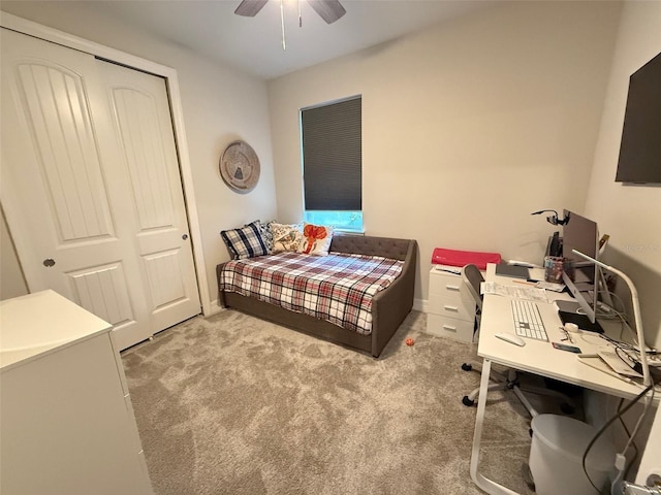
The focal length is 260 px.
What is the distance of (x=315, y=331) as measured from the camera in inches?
97.3

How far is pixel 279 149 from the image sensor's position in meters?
3.62

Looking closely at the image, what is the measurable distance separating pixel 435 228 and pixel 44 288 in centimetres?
333

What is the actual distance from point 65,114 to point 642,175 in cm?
355

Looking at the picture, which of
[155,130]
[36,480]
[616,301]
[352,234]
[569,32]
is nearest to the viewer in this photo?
[36,480]

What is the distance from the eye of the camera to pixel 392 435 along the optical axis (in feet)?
4.95

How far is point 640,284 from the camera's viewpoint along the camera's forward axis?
123 centimetres

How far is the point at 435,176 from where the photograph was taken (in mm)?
2662

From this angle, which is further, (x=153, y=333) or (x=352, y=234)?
(x=352, y=234)

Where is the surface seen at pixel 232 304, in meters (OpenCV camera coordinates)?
(-1.14, 0.67, 3.07)

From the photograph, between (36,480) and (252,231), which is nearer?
(36,480)

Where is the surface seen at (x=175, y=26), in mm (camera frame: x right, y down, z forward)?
(-1340, -1909, 2264)

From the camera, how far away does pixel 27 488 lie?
0.83 meters

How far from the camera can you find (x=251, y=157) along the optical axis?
3.34 m

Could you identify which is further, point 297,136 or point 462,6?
point 297,136

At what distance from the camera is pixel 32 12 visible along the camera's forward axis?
1.75 m

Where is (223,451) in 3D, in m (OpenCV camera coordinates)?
(-0.59, 1.12, 1.45)

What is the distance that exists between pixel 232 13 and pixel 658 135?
279 centimetres

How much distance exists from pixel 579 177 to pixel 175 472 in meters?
3.38

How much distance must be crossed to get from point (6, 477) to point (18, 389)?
0.26 metres

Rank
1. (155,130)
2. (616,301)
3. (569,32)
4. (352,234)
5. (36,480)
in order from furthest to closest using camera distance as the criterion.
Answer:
(352,234), (155,130), (569,32), (616,301), (36,480)

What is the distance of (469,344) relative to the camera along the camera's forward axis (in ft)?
7.63

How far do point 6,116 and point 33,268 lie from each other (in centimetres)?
102
